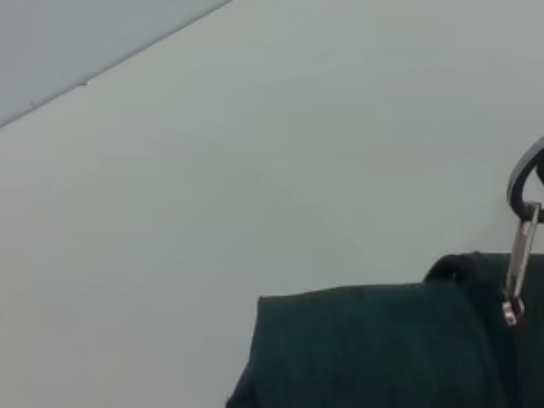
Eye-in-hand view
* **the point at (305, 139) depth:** 52.0 centimetres
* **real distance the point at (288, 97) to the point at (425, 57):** 8.3 centimetres
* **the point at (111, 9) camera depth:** 51.8 centimetres
